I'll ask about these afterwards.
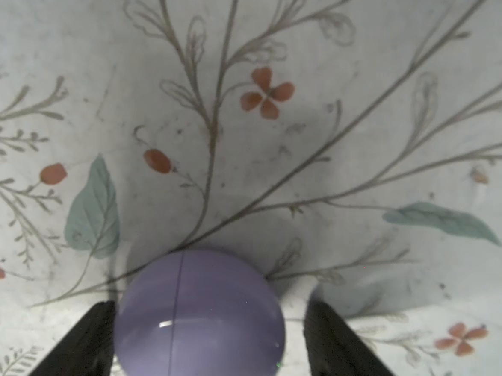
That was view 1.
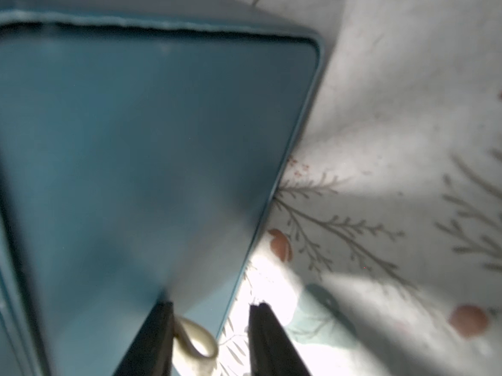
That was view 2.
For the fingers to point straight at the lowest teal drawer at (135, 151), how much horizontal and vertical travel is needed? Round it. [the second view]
Slide 2 centimetres left and 6 centimetres up.
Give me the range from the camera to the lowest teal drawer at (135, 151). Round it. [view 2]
I'd say 5 centimetres.
